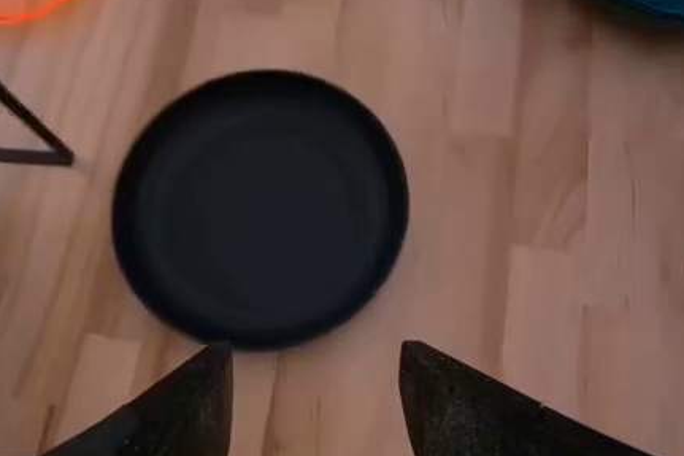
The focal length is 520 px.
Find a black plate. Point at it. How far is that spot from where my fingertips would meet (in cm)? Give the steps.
Where the fingertips would meet: at (325, 369), depth ≈ 11.0 cm
Black plate: at (262, 204), depth ≈ 35.6 cm
Ahead = object depth - fingertip depth = 35.6 - 11.0 = 24.6 cm
Right of the fingertips ≈ -2.1 cm
Down from the fingertips ≈ -7.1 cm
Distance = sqrt(ahead^2 + right^2 + down^2) = sqrt(24.6^2 + (-2.1)^2 + (-7.1)^2) = 25.7 cm
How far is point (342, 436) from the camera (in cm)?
32.0
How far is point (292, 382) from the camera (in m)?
0.33
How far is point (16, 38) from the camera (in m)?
0.42
